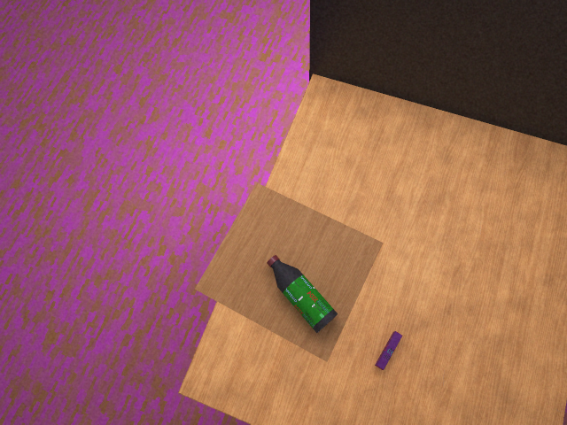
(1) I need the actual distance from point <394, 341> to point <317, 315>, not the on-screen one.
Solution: 18 cm.
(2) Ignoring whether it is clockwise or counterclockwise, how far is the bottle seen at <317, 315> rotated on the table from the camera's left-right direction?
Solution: 50°.
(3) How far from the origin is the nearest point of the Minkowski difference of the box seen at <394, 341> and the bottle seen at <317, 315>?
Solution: 13 cm.
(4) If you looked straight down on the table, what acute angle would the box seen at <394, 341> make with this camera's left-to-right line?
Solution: 57°.
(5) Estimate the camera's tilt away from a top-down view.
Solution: 19°.
